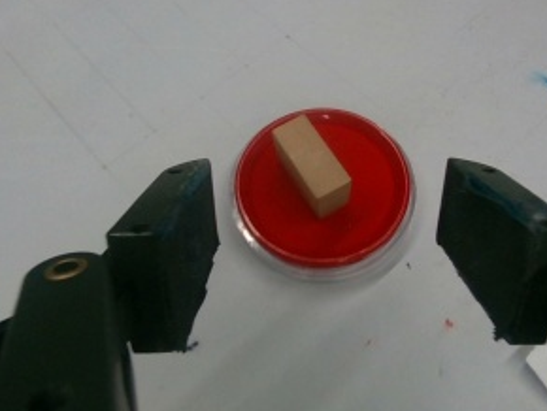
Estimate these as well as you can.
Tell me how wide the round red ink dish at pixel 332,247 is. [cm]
7.6 centimeters
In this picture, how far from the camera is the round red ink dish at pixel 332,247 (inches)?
6.5 inches
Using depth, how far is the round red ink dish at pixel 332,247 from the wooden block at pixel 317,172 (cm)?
3.3 centimeters
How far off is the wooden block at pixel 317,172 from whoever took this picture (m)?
0.152 meters
